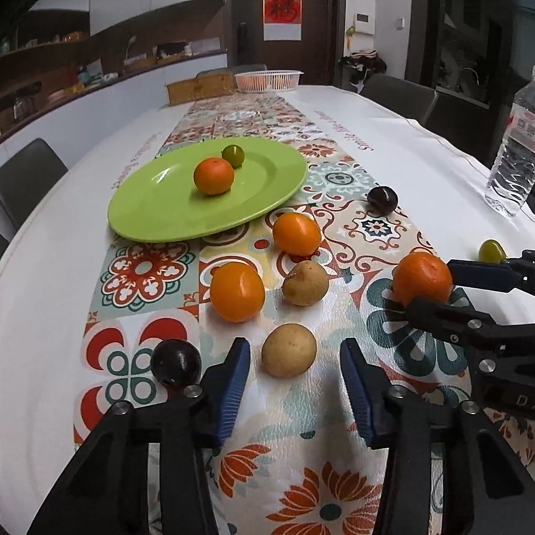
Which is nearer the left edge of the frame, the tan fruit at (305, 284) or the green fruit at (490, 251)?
the tan fruit
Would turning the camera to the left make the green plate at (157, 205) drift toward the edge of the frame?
no
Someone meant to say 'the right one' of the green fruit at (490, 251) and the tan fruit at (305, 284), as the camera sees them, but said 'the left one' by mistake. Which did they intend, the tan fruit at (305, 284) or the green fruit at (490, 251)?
the green fruit
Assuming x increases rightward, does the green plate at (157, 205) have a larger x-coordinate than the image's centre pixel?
no
